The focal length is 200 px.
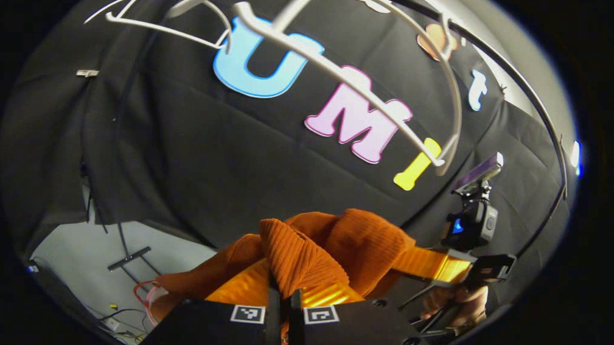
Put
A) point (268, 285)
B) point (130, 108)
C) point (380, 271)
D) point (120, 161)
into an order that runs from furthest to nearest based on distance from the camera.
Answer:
point (120, 161) → point (130, 108) → point (380, 271) → point (268, 285)

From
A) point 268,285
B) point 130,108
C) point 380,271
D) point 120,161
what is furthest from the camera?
point 120,161

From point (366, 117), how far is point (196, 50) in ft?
2.229

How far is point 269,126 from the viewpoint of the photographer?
657 mm

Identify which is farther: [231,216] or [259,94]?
[231,216]

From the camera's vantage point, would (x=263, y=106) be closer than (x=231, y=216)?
Yes

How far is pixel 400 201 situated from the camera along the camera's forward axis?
0.882 m

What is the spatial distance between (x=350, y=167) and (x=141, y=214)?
110.7 centimetres

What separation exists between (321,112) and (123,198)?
1.052 m

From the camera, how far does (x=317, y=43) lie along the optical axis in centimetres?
52.3

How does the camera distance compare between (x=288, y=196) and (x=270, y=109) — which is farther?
(x=288, y=196)

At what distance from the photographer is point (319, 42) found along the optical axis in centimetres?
52.1

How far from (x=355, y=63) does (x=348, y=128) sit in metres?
0.275

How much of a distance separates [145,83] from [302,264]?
2.825ft

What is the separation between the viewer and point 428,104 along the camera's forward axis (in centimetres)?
65.3

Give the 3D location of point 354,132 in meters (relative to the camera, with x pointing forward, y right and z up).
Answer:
(0.691, 0.178, 0.166)

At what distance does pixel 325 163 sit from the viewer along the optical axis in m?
0.746

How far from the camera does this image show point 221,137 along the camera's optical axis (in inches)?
25.77

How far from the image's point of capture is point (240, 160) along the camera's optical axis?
0.708 m

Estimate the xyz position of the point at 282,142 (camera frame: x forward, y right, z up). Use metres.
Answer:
(0.688, -0.089, 0.125)

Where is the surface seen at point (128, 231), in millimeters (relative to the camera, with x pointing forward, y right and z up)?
(716, -1010, -407)

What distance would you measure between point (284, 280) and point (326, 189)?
0.718 m

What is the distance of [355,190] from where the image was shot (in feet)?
2.685
